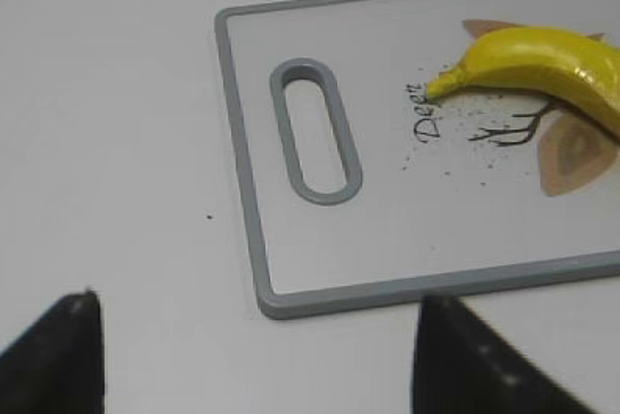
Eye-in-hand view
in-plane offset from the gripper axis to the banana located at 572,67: right 17.6 cm; down 3.5 cm
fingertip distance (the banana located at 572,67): 36.1 cm
